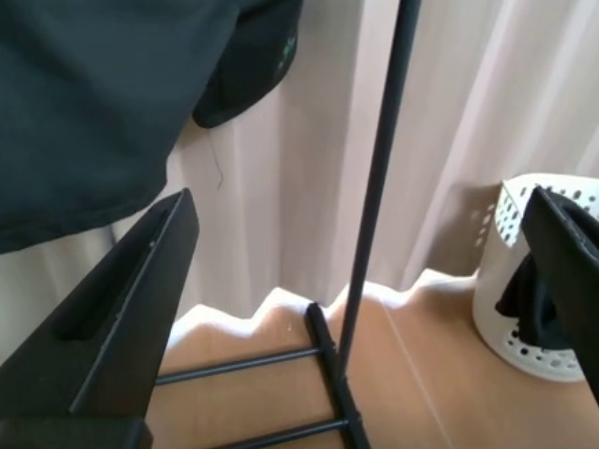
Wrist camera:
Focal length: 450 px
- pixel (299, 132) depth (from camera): 80.4 cm.
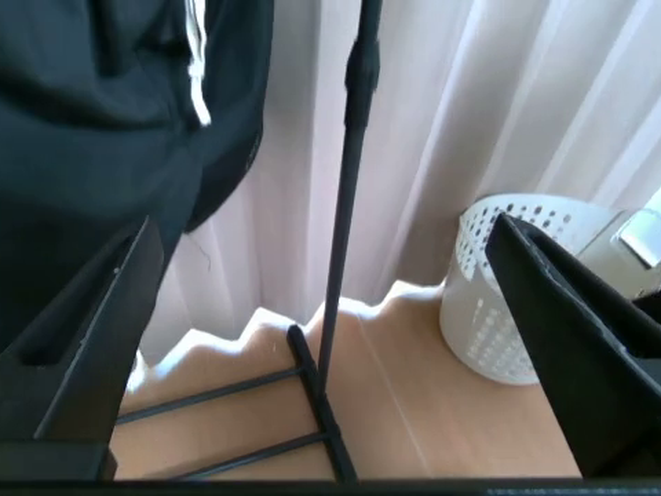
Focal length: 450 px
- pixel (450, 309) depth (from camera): 113.0 cm.
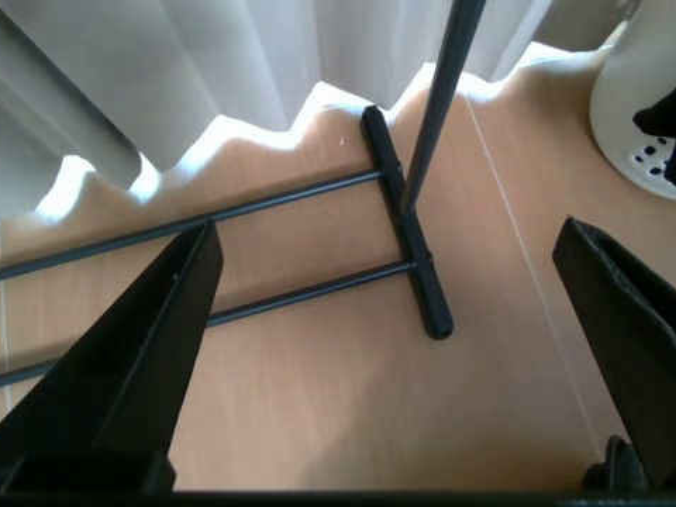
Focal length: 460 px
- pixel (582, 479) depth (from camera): 65.0 cm.
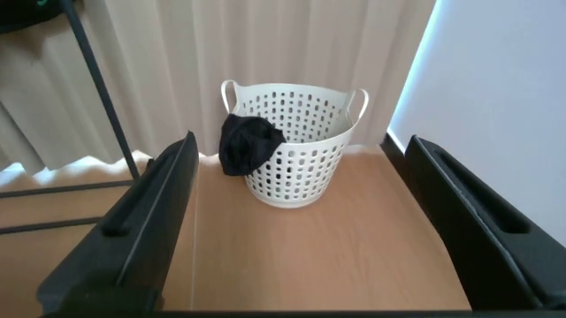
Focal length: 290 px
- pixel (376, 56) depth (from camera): 103.3 cm.
